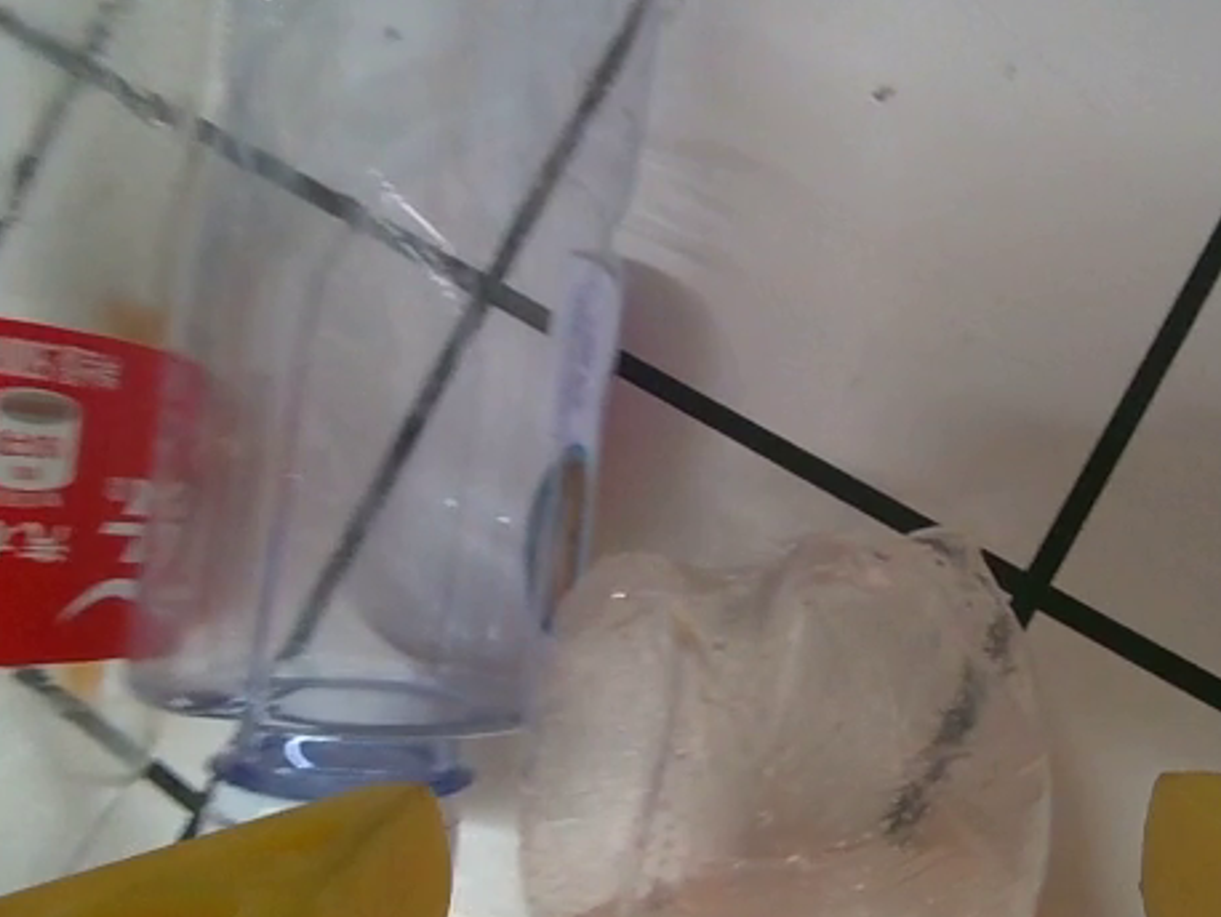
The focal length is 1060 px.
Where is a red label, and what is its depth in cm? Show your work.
Pixel: (38, 502)
Edge pixels: (41, 326), (41, 662)
Size in the image = 662 - 326 = 336 px
True size ≈ 4.5 cm
Depth = focal length * true size / size in the image = 1060 * 4.5 / 336 = 14.2 cm
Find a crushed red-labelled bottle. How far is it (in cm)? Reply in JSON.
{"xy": [785, 809], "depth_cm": 10.4}
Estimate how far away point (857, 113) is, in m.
0.165
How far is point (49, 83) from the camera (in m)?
0.201
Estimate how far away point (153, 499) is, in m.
0.154
